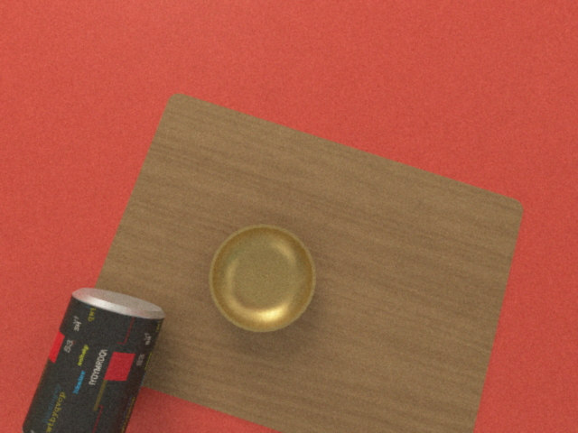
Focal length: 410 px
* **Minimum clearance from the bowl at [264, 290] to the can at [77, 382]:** 42 millimeters
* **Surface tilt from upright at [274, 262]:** 90°
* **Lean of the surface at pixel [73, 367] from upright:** 84°
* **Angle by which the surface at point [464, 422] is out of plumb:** 90°
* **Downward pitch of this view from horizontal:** 81°
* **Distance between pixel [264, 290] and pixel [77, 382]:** 161 millimeters
